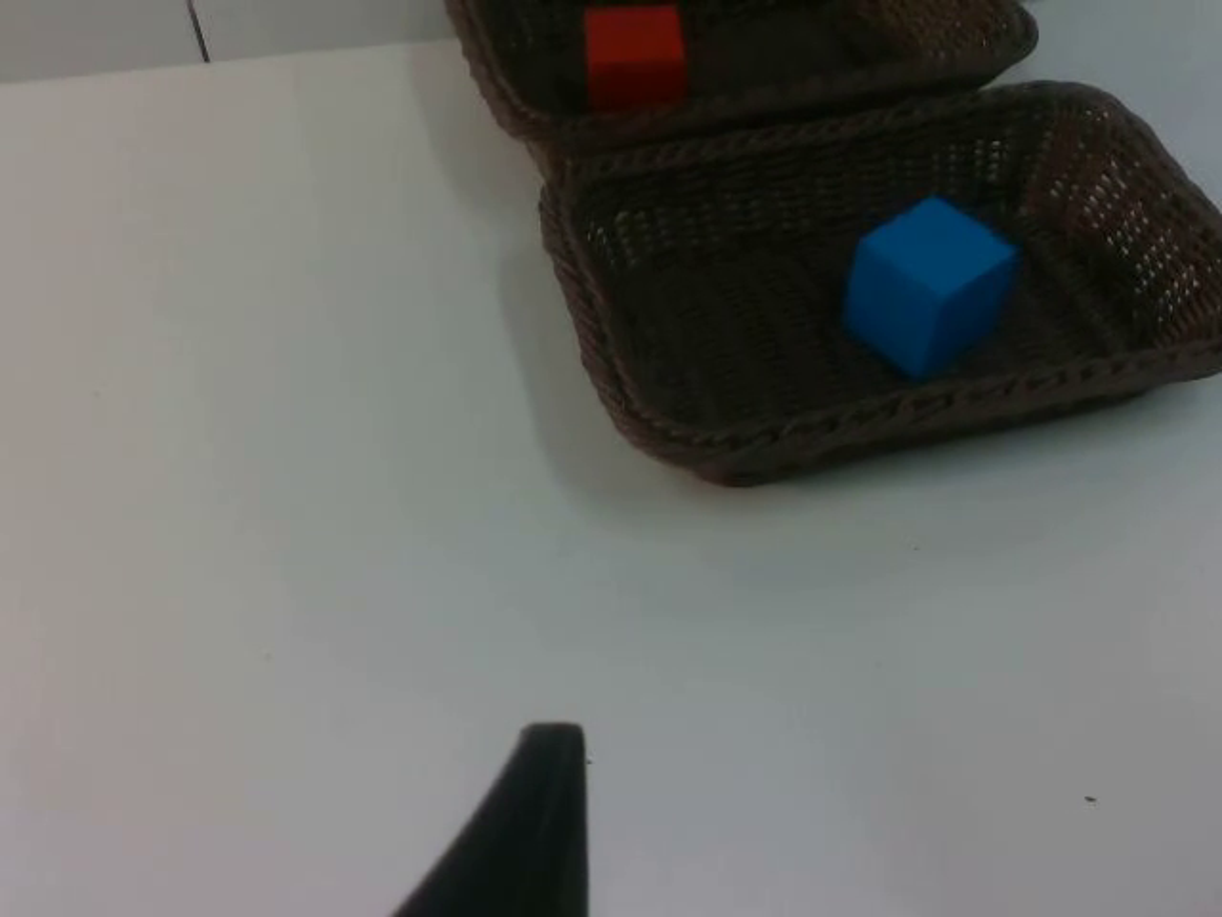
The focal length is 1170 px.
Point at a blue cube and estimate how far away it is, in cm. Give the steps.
Pixel: (930, 281)
Edges: (879, 352), (973, 220)
Size in pixels = √((973 − 879)² + (352 − 220)²) = 162 px
Real size ≈ 7.0 cm
Distance = focal length × real size ÷ size in pixels = 1170 × 7.0 ÷ 162 = 50.6 cm
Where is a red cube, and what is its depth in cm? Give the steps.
Pixel: (634, 42)
Edges: (586, 59), (684, 54)
Size in pixels = √((684 − 586)² + (59 − 54)²) = 98 px
Real size ≈ 5.0 cm
Distance = focal length × real size ÷ size in pixels = 1170 × 5.0 ÷ 98 = 59.7 cm
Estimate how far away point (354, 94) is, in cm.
70.2
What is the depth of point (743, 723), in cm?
43.7
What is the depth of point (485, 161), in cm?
66.0
